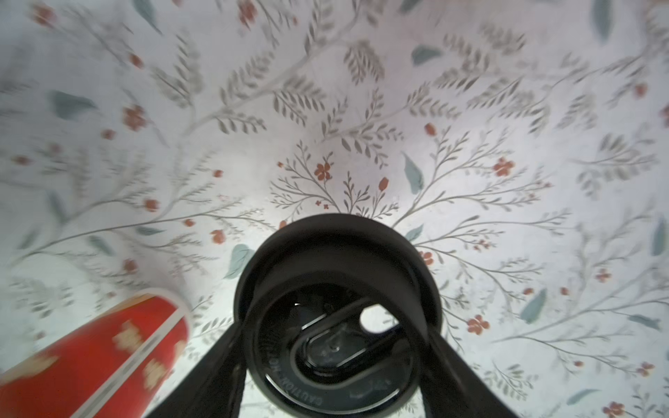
Taking 170 millimeters as the threshold, is the black lid at [337, 253] beyond it from the camera? Write 1 for yes and 0 for no. -> 0
Taking 160 millimeters as the threshold, is the spot at pixel [227, 374] beyond it from the camera? Write 1 for yes and 0 for no. -> 0
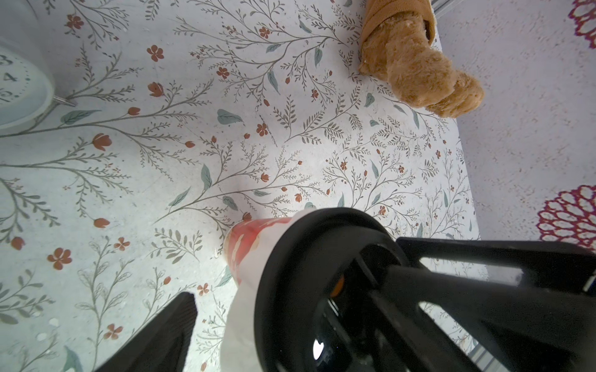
Taking 60 millimeters as the threshold, is the spot at pixel [418, 321] beyond it from the camera? Write 1 for yes and 0 for no. -> 1
Taking 500 millimeters as the threshold, is the spot at pixel [321, 62] beyond it from the camera? Write 1 for yes and 0 for no. -> 0
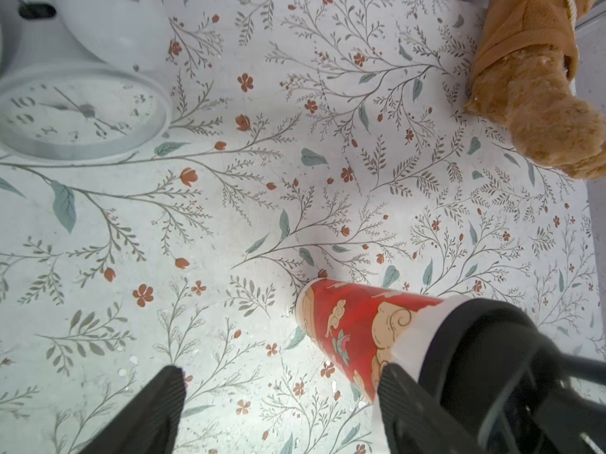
Taking 260 millimeters as the threshold, is the leak-proof paper at [423, 342] beyond it from the camera? Write 1 for yes and 0 for no. -> 0
Taking 500 millimeters as the threshold, is the spot at pixel [270, 269] beyond it from the camera? Write 1 for yes and 0 for no. -> 0
